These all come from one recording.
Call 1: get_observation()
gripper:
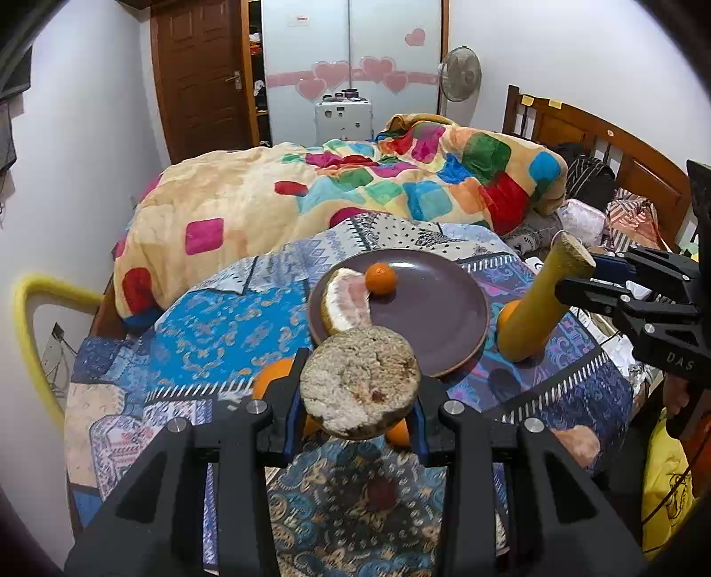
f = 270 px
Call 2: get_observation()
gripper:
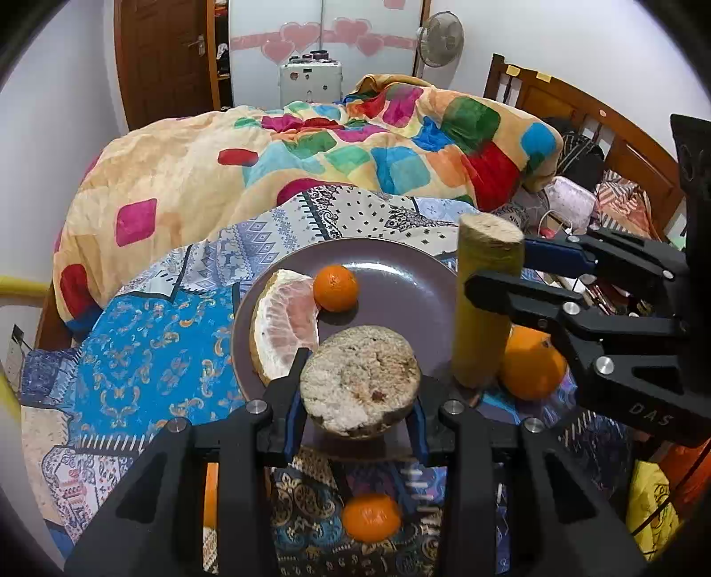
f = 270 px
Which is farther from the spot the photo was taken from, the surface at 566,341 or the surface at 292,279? surface at 292,279
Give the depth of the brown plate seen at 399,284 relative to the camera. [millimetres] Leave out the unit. 244
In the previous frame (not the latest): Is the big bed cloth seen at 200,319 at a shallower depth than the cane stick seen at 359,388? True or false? false
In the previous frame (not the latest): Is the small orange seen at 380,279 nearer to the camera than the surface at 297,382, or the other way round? surface at 297,382
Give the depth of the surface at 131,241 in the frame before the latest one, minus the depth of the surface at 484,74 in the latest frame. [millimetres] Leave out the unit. -667
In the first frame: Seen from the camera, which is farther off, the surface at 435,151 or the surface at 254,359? surface at 435,151
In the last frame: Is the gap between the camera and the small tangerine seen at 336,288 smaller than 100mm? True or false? false
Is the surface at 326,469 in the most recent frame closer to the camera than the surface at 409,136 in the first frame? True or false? true
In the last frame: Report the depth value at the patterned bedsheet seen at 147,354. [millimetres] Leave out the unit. 184
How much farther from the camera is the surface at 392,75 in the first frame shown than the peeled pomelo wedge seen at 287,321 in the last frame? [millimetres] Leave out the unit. 1423
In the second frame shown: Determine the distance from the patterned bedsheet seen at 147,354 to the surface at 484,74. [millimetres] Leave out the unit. 1932
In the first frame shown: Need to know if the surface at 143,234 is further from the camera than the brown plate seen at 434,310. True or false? true
